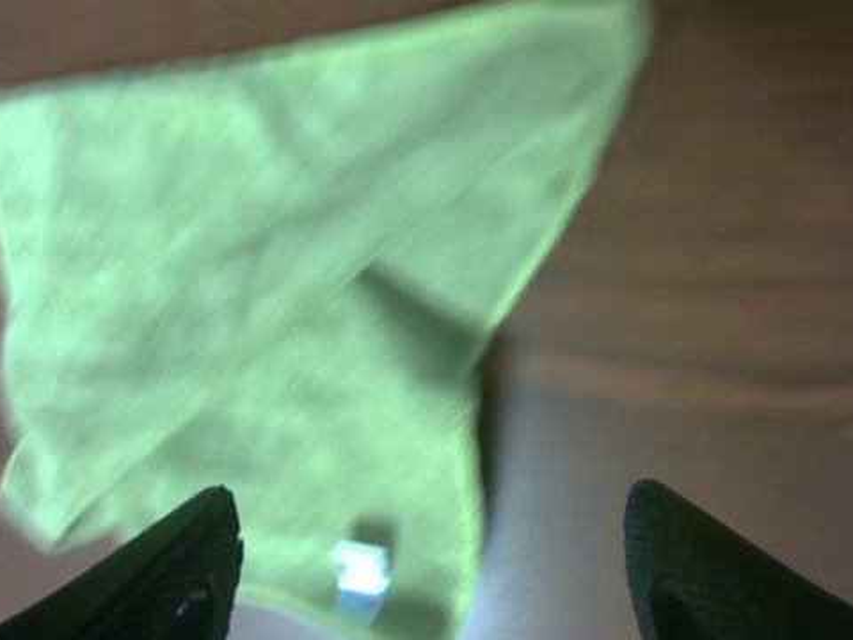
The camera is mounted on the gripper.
Is the cloth at pixel (278, 212) higher or lower than the gripper's aim point in the wrist camera, and by what distance? [centimeters] Leave out the unit. Count down as positive.
-1.2
If the end effector travels 7 centimeters straight along where it's pointed, does it stop short of the cloth at pixel (278, 212)?
yes
Which way is the cloth at pixel (278, 212) from the fingertips, left or right, and how far? [centimeters] Leave out the unit. Use signs: + is right.
-5.9
